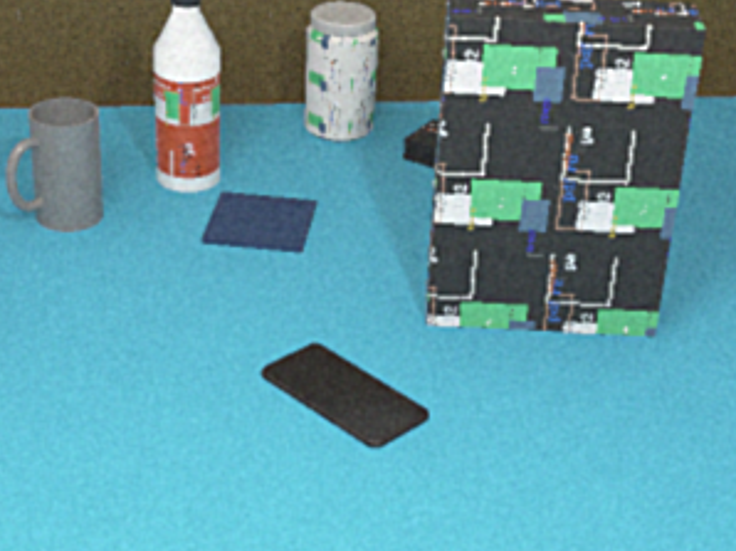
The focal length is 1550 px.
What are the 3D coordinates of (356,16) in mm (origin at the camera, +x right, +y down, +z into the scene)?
(-12, -282, 1685)

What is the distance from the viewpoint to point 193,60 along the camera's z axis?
154.5 cm

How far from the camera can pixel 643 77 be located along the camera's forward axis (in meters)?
1.287

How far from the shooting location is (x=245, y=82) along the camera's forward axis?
1.896 m

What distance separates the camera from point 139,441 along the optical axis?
4.108 ft

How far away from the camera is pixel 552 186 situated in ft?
4.400

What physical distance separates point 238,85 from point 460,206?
2.025ft

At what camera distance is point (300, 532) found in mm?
1165

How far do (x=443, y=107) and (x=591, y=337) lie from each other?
26.6cm

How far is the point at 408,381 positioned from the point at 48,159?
42.8 cm

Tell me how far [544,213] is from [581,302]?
0.325ft

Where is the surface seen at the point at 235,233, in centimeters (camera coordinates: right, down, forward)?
(-13.0, -4.2, 153.5)

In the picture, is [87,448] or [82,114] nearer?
[87,448]

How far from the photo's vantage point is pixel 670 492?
122.4 cm

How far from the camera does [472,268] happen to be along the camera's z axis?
1.385 meters
